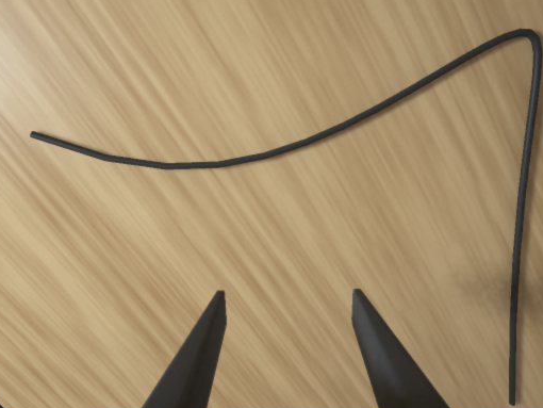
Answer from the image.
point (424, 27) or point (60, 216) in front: Point (424, 27).
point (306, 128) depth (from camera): 190 mm.
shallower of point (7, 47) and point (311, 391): Point (7, 47).
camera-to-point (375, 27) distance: 174 mm.
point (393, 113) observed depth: 187 mm.
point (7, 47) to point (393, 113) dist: 211 mm.
